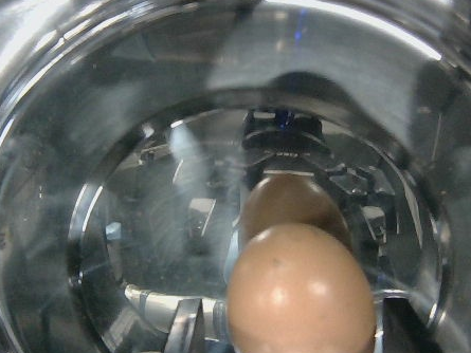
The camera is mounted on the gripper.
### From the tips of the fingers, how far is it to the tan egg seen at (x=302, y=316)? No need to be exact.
Roughly 5cm

